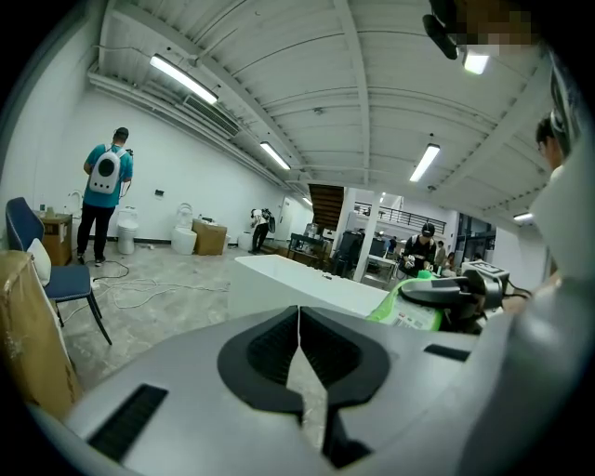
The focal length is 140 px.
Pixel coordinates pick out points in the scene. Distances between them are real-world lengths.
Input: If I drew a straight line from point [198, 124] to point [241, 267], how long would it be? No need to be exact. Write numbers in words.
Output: three hundred ten centimetres
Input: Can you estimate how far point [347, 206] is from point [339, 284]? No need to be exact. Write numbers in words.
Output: three hundred seventy-seven centimetres
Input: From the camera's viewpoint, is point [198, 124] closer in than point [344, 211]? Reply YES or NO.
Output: YES
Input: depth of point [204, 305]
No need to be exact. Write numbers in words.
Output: one hundred twenty-one centimetres
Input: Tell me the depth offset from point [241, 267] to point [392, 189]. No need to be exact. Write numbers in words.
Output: two hundred thirty-four centimetres
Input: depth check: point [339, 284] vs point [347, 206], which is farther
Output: point [347, 206]
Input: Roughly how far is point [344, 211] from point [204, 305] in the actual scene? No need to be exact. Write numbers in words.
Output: four hundred thirty-eight centimetres
